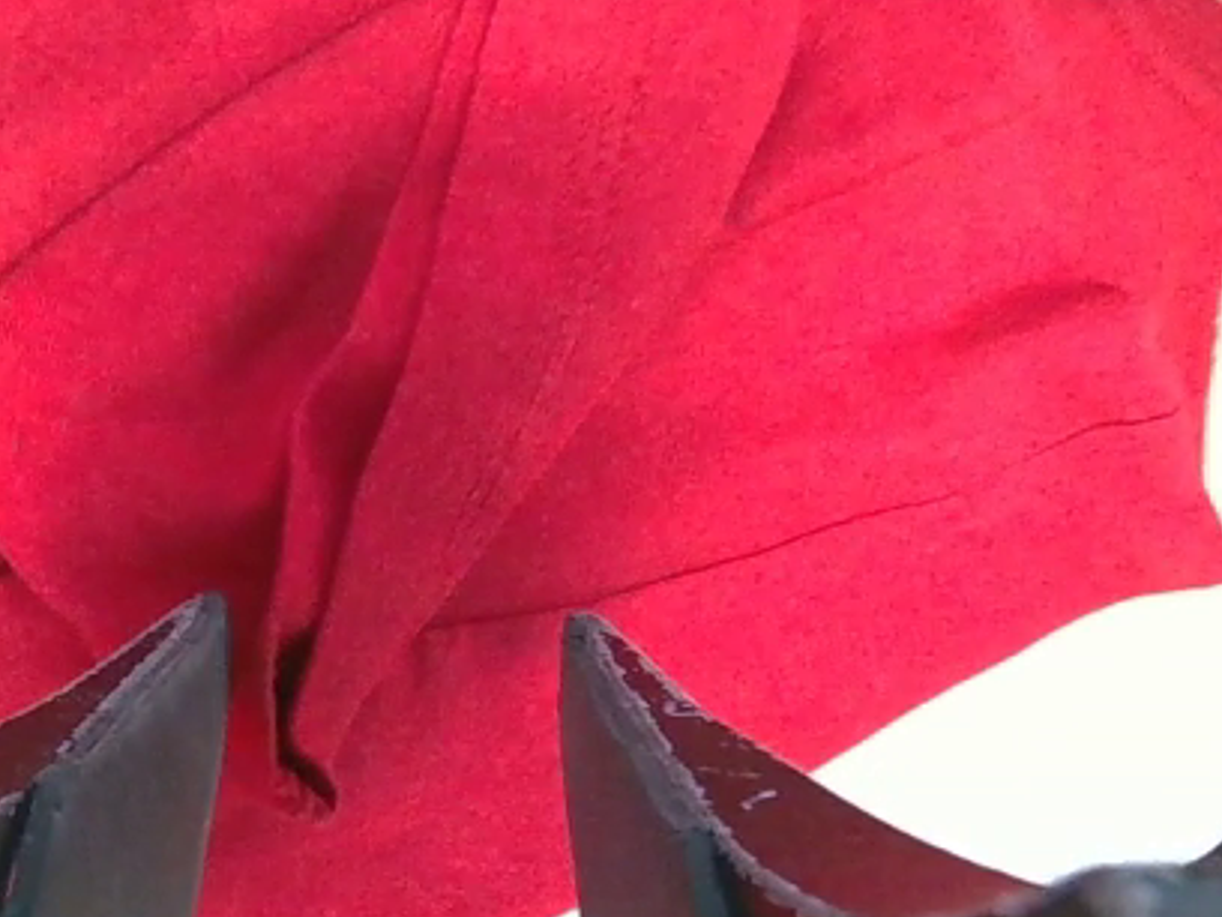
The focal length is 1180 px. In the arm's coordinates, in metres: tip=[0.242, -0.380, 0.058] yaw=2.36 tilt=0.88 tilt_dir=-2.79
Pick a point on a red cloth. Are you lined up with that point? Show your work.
Red cloth: pixel (426, 217)
Where the gripper would land if lowered straight down: (321, 599)
Error right in the image ≈ 0.017 m
Error up in the image ≈ 0.057 m
Image right, in the arm's axes = (cos(yaw), sin(yaw)) = (cos(2.36), sin(2.36)) = (-0.710, 0.704)
Image up, in the arm's axes = (-sin(yaw), cos(yaw)) = (-0.704, -0.710)
Move = error right × image right + error up × image up = 0.017 × (-0.710, 0.704) + 0.057 × (-0.704, -0.710) = (-0.052, -0.029) m
New position = tip + move = (0.242, -0.380) + (-0.052, -0.029) = (0.190, -0.409) m
Distance to move = √((-0.052)² + (-0.029)²) = 0.060 m
Lined up (within 0.02 m)? 0.060 ≥ 0.02, so no
